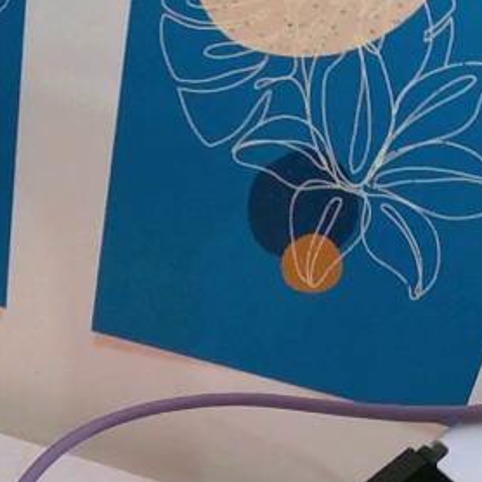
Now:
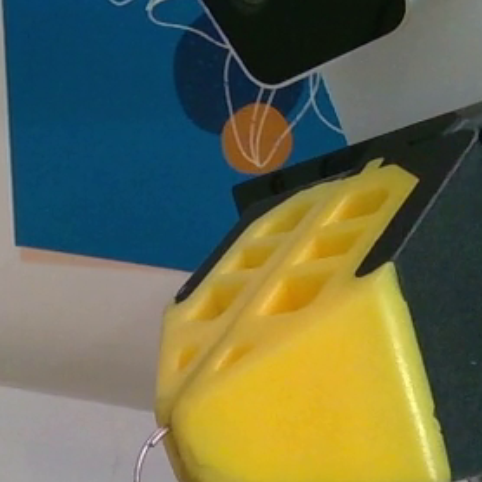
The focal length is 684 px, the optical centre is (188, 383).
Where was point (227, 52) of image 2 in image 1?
[295, 191]
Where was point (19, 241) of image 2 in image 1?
[95, 327]
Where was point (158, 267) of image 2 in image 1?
[211, 363]
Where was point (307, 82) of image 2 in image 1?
[359, 220]
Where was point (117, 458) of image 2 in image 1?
out of view
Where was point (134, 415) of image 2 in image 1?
out of view
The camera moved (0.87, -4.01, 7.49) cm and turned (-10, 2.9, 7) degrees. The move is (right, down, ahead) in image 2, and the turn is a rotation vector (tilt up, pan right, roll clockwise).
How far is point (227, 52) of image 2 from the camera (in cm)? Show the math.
In image 1: (295, 191)
Lens distortion: small
Corrected for the turn = (295, 191) rotated by (10, -2.9, -7) degrees = (233, 45)
Shift in y = 45 - 52 = -7 px, too small to triangulate
Depth ≈ 56.1 cm
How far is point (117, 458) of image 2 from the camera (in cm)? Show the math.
In image 1: out of view, so can't triangulate
Depth ≈ 62.1 cm
